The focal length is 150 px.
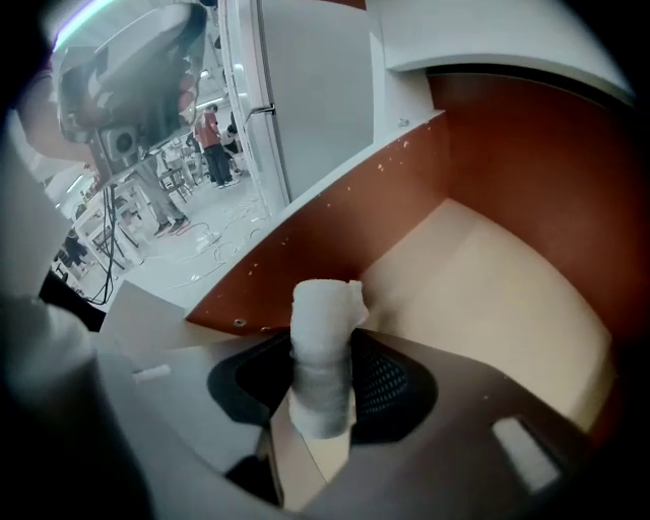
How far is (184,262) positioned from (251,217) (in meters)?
0.693

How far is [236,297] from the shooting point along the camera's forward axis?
0.358 feet

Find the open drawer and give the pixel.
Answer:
(488, 264)

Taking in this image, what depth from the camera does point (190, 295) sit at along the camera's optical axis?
0.778 m

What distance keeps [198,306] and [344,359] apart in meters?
0.115

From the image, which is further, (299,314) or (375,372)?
(299,314)

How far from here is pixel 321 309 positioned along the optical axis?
8.8 cm

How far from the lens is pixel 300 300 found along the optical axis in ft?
0.306

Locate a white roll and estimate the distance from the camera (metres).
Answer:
[323, 335], 0.083 metres

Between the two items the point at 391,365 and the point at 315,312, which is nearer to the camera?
the point at 391,365

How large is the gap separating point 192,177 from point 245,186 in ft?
4.584

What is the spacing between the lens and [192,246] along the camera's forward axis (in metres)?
1.111

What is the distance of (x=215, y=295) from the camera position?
3.95 inches

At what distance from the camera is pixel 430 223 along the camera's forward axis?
15.8cm

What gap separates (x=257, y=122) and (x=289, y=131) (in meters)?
0.091

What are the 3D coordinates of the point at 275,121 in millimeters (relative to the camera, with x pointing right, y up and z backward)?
(-128, 350, -313)

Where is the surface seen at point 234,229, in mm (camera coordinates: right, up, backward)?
(-793, 236, -1216)

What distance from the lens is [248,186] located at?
6.293 ft

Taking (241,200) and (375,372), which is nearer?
(375,372)
